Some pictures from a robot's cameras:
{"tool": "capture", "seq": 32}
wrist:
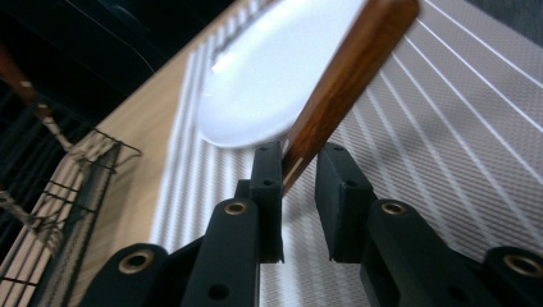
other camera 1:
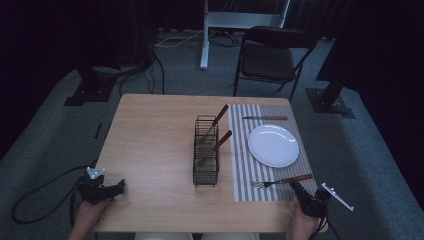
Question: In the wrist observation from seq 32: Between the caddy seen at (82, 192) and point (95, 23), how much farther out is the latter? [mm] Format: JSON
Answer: {"result_mm": 998}

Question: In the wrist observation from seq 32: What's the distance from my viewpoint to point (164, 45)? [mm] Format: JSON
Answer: {"result_mm": 1745}

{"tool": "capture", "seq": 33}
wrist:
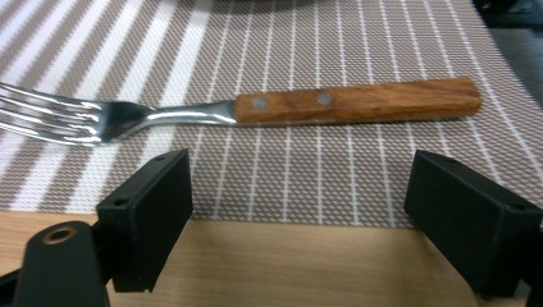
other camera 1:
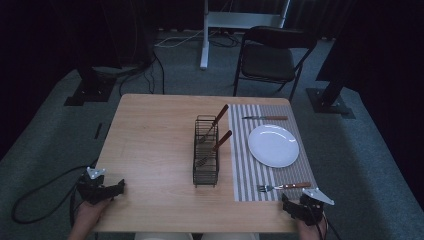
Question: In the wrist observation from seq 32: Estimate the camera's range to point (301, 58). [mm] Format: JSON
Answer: {"result_mm": 257}

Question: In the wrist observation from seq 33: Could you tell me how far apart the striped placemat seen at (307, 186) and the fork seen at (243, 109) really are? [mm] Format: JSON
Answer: {"result_mm": 40}

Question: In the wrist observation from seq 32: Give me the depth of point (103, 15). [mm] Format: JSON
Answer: {"result_mm": 1423}

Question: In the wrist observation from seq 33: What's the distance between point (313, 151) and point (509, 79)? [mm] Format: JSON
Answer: {"result_mm": 97}

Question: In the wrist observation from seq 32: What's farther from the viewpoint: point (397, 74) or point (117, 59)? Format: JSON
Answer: {"result": "point (117, 59)"}

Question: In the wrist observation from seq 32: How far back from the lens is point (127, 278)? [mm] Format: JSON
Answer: {"result_mm": 53}

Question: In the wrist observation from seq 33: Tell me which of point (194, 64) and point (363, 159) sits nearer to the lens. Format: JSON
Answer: {"result": "point (363, 159)"}

